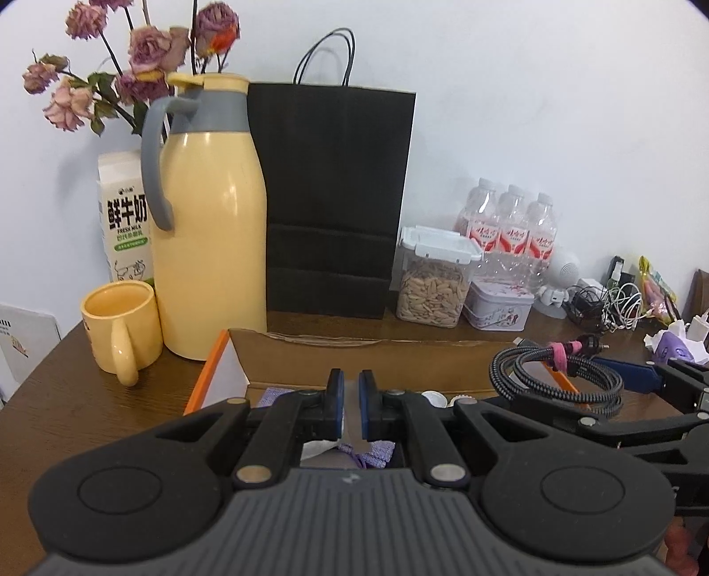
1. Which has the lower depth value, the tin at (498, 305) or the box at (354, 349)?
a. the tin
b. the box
b
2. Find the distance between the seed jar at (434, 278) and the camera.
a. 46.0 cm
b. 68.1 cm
a
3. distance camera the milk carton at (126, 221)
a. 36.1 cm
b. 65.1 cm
a
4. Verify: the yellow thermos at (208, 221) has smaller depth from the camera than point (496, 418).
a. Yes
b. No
b
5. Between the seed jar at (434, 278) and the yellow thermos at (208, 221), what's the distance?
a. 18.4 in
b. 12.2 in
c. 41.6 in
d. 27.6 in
b
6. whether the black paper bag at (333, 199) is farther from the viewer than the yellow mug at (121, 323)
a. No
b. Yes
b
